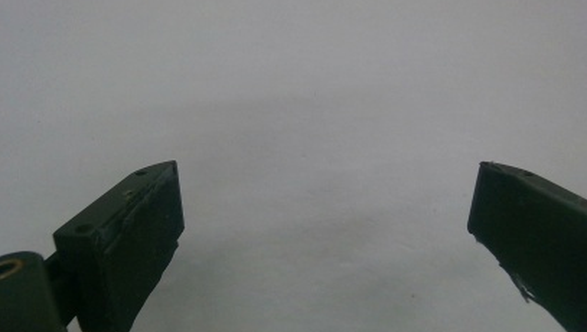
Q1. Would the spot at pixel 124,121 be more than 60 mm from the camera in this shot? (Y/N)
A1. Y.

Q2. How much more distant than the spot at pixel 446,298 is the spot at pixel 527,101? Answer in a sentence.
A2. The gap is 62 mm.

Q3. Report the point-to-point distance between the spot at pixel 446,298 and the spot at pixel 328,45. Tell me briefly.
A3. ~142 mm

